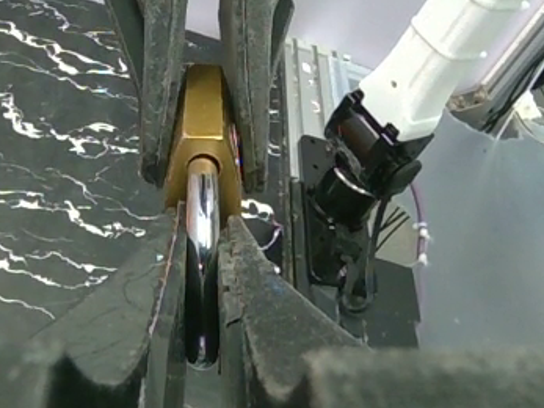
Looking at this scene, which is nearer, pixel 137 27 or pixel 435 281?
pixel 137 27

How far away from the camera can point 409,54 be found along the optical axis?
0.56 m

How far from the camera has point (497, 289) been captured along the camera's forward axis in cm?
74.7

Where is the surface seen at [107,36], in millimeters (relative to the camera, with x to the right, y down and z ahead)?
(-192, -195, 764)

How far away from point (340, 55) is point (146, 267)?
85.2 centimetres

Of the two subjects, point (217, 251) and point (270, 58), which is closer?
point (217, 251)

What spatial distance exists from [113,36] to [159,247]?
700 mm

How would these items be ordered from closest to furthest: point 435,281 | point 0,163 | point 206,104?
point 206,104 → point 0,163 → point 435,281

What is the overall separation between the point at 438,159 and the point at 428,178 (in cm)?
4.7

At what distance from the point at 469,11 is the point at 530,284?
0.37 meters

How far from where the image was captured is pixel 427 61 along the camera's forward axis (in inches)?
21.65

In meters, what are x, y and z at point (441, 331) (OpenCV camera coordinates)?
(0.159, 0.119, 0.672)

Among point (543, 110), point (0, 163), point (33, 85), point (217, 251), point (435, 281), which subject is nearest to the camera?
point (217, 251)

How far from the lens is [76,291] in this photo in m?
0.54

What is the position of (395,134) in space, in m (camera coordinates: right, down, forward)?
(0.106, -0.061, 0.594)

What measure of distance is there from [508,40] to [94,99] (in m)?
0.54

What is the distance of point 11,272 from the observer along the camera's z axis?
527 mm

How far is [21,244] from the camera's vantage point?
0.55 meters

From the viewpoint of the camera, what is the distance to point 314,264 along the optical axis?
652 millimetres

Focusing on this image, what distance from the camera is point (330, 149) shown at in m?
0.77

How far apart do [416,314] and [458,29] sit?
0.28m

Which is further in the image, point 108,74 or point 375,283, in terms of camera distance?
point 108,74

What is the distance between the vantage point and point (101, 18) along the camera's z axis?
2.568ft
